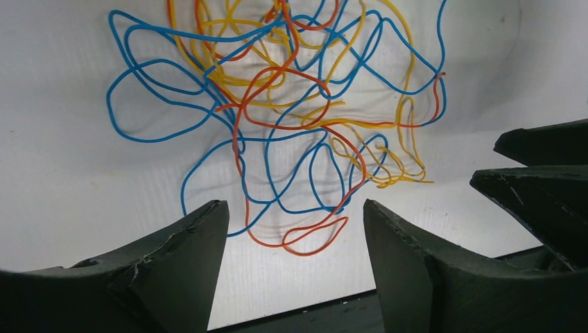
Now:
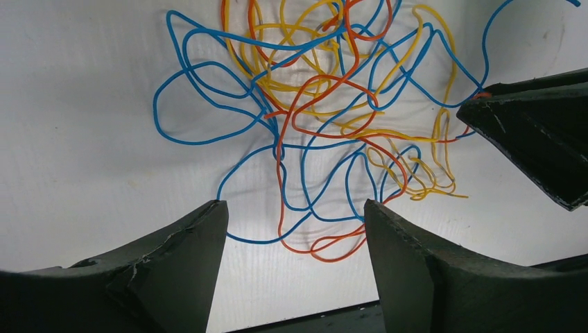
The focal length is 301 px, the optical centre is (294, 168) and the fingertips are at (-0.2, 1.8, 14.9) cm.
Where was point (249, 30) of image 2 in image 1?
[197, 26]
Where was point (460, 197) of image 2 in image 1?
[427, 182]
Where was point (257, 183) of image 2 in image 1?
[222, 179]
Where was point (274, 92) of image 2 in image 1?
[229, 87]
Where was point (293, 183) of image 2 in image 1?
[259, 177]
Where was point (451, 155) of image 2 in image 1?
[418, 141]
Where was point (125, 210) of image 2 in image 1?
[90, 211]
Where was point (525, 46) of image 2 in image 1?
[483, 30]
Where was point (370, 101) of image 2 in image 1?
[322, 91]
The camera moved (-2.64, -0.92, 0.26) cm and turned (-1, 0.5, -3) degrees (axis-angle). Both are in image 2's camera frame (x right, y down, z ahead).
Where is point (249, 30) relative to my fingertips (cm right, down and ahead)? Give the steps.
Match in image 1: (197, 26)
Lens distortion: small
With the camera's turn undone = (197, 26) rotated by (1, -0.5, 3) degrees = (201, 14)
Parallax in x = 201 - 249 = -48 px
Pixels from centre = 201 - 294 = -93 px
Depth = (focal length · move right - pixels from centre · move ahead) / parallax = (301 · (-2.64) - (-93) · 0.26) / (-48) = (-794.64 - (-24.18)) / (-48) = -770.46 / (-48) = 16.1 cm
Right of the camera = (x - centre x) · depth / focal length = (249 - 294) · 16.1 / 301 = -2.4 cm
Down from the camera = (y - centre y) · depth / focal length = (30 - 168) · 16.1 / 301 = -7.4 cm
Offset = (right, down, depth) - fingertips = (-2.4, -7.4, 16.1) - (-0.2, 1.8, 14.9) = (-2.2, -9.2, 1.2) cm
Between the fingers? no
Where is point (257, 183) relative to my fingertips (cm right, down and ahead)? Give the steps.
Match in image 1: (222, 179)
Lens distortion: small
With the camera's turn undone = (222, 179) rotated by (1, -0.5, 3) degrees = (219, 170)
Parallax in x = 219 - 257 = -38 px
Pixels from centre = 219 - 294 = -75 px
Depth = (focal length · move right - pixels from centre · move ahead) / parallax = (301 · (-2.64) - (-75) · 0.26) / (-38) = (-794.64 - (-19.5)) / (-38) = -775.14 / (-38) = 20.4 cm
Right of the camera = (x - centre x) · depth / focal length = (257 - 294) · 20.4 / 301 = -2.5 cm
Down from the camera = (y - centre y) · depth / focal length = (183 - 168) · 20.4 / 301 = 1.0 cm
Offset = (right, down, depth) - fingertips = (-2.5, 1.0, 20.4) - (-0.2, 1.8, 14.9) = (-2.3, -0.8, 5.5) cm
Between the fingers? no
